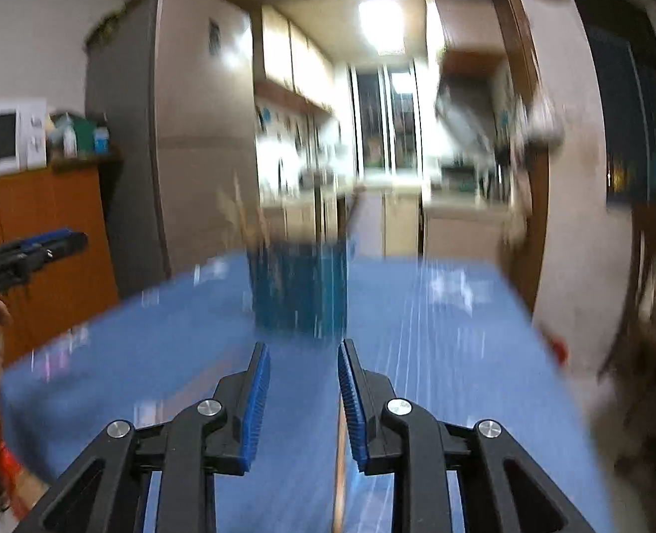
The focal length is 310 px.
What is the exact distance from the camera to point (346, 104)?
10.685 feet

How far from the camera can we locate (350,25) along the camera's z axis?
83.35 inches

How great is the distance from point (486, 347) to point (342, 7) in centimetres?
257.0

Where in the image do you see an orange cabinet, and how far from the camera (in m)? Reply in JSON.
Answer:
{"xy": [68, 286], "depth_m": 0.753}

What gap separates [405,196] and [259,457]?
2.94m

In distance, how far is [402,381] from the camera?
0.34m

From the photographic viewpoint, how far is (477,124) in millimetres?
1814

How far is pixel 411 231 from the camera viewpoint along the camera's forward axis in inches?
117.33

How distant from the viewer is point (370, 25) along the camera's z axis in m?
2.12

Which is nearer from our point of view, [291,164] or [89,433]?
[89,433]

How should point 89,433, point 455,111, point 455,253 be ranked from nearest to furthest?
1. point 89,433
2. point 455,253
3. point 455,111

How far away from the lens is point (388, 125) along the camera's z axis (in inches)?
129.54

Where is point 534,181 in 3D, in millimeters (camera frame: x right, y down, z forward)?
(953, -386, 1135)

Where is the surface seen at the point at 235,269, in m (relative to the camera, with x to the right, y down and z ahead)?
(-0.245, 0.007, 0.796)

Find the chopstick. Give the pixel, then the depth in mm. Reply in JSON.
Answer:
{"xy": [339, 477], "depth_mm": 207}

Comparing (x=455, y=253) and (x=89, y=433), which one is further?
(x=455, y=253)

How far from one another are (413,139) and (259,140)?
1.83m

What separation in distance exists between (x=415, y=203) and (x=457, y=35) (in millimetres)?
1807

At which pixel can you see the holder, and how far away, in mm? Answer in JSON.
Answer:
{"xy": [298, 286], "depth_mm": 412}

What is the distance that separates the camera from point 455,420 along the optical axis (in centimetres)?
26.4

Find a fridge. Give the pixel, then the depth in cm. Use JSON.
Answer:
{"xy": [184, 128], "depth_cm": 90.3}
